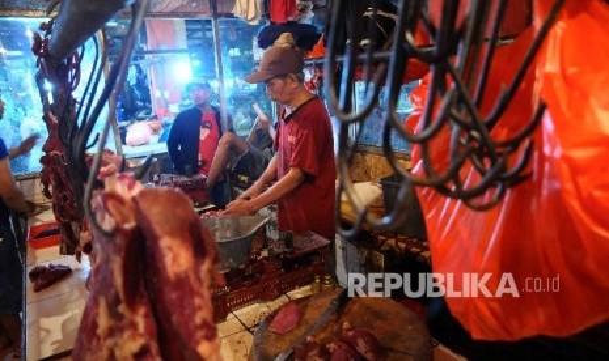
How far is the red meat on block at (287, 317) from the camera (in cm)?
226.4
